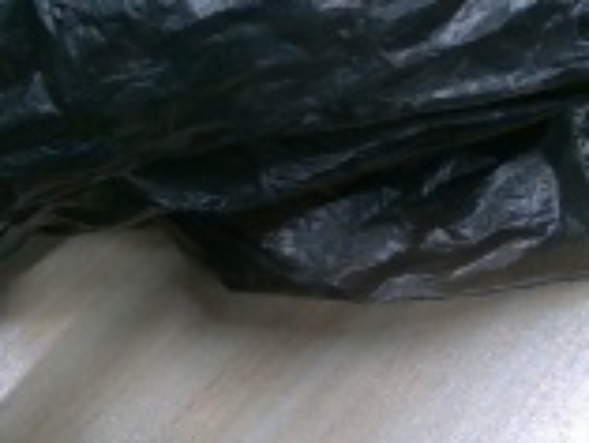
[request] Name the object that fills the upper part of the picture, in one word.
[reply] bag
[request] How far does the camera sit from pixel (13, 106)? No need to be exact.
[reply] 71mm
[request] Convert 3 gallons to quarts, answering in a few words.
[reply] 12 quarts
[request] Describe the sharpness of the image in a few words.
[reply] blurry and low resolution
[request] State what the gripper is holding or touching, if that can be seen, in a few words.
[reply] no gripper visible
